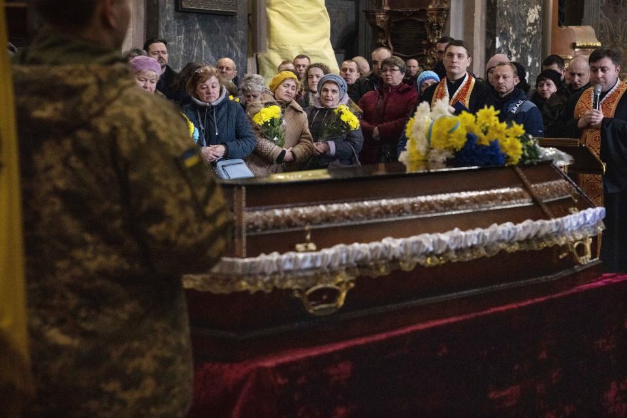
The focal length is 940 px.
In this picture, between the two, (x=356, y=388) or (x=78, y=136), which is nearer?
(x=78, y=136)

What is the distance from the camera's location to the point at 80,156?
73.3 inches

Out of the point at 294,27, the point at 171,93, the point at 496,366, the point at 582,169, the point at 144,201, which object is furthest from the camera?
the point at 294,27

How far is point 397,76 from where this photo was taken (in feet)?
25.5

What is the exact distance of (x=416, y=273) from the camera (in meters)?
3.16

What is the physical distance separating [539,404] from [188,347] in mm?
1923

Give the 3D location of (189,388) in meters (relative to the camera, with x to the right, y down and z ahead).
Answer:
(-0.27, 0.39, 2.04)

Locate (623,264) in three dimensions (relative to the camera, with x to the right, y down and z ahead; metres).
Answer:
(1.97, 0.36, 5.97)

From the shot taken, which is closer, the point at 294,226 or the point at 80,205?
the point at 80,205

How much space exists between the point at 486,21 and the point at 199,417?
10630 mm

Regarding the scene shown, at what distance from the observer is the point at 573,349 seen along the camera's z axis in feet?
12.1

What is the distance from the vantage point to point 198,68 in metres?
5.92

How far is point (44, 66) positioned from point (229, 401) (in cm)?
123

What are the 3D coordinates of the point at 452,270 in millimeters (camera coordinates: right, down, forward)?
(483, 215, 3266)

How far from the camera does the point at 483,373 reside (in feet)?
11.0

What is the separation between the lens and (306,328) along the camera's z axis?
2.90 meters

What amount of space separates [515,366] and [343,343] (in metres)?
0.83

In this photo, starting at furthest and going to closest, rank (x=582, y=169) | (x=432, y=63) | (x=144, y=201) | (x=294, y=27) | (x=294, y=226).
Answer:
(x=432, y=63), (x=294, y=27), (x=582, y=169), (x=294, y=226), (x=144, y=201)

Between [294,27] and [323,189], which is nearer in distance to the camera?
[323,189]

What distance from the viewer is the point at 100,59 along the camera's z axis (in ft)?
6.16

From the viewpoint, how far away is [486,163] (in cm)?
358

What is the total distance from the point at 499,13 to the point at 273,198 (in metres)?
10.2

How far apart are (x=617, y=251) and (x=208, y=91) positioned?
275 cm
